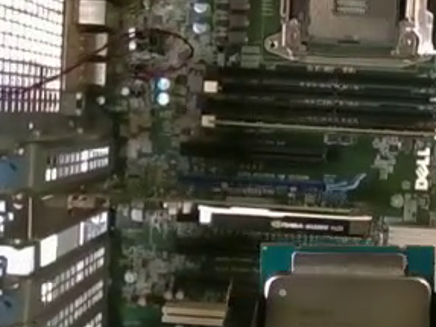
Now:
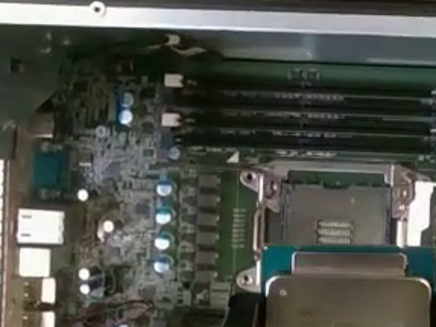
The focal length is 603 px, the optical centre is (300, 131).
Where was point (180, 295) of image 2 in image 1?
[214, 58]
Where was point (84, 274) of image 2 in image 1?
[131, 33]
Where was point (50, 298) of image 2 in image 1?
[103, 52]
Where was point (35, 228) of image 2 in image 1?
out of view
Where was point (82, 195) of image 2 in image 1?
out of view
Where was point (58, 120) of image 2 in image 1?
out of view
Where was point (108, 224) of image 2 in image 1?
out of view
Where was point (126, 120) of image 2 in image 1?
out of view
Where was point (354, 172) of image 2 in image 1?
out of view
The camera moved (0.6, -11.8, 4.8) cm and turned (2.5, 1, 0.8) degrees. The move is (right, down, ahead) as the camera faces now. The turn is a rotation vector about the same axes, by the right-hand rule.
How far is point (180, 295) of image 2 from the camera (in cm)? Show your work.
In image 1: (214, 58)
Lens distortion: small
Without the rotation = (214, 58) rotated by (-2.5, -1, -0.8) degrees = (203, 86)
Disparity in y = 86 - 295 = -209 px
Pixels from centre = 86 - 131 = -45 px
Depth = (focal length × move down - pixels from centre × move ahead) / disparity = (603 × (-11.8) - (-45) × 4.8) / (-209) = (-7115.4 - (-216)) / (-209) = -6899.4 / (-209) = 33.0 cm
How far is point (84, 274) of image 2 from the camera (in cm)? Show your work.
In image 1: (131, 33)
Lens distortion: small
Without the rotation = (131, 33) rotated by (-2.5, -1, -0.8) degrees = (119, 62)
Disparity in y = 62 - 274 = -212 px
Pixels from centre = 62 - 131 = -69 px
Depth = (focal length × move down - pixels from centre × move ahead) / disparity = (603 × (-11.8) - (-69) × 4.8) / (-212) = (-7115.4 - (-331.2)) / (-212) = -6784.2 / (-212) = 32.0 cm
